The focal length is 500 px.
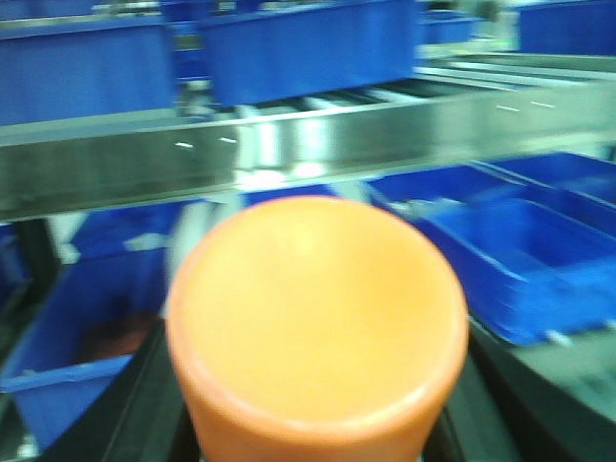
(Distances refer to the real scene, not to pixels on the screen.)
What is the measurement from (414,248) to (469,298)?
115.3cm

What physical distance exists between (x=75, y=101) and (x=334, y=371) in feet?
3.086

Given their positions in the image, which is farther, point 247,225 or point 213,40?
point 213,40

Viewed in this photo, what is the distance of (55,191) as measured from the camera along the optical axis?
0.655m

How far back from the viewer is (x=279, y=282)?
8.4cm

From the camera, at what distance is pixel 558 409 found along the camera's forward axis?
77mm

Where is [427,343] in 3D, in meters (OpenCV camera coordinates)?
(0.018, 0.017, 0.077)

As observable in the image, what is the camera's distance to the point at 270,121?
0.659 metres

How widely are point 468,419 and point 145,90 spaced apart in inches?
36.44

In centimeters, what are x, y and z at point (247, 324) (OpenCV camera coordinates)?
(-0.9, 1.5, 7.9)

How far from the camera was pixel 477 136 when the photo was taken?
2.569 ft

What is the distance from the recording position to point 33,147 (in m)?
0.628

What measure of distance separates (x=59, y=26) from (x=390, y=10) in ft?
2.165

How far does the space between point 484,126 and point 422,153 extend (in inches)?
4.19

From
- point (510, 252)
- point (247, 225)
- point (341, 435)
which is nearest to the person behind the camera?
point (341, 435)

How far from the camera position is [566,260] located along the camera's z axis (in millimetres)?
1298

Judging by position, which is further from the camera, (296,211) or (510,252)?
(510,252)

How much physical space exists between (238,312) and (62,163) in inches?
25.54

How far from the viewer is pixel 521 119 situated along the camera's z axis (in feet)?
2.585

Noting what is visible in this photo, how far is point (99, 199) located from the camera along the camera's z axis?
0.670 meters

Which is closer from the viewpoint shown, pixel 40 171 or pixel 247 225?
pixel 247 225

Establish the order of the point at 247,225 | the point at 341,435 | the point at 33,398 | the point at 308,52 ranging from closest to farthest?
the point at 341,435
the point at 247,225
the point at 33,398
the point at 308,52

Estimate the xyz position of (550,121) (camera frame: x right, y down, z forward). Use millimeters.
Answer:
(384, -174, 800)
